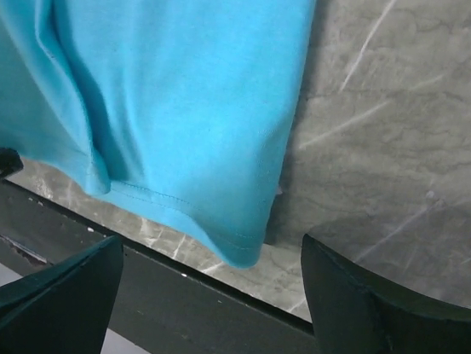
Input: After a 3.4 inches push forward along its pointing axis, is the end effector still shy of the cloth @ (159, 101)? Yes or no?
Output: No.
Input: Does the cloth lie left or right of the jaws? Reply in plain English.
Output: I'm going with left.
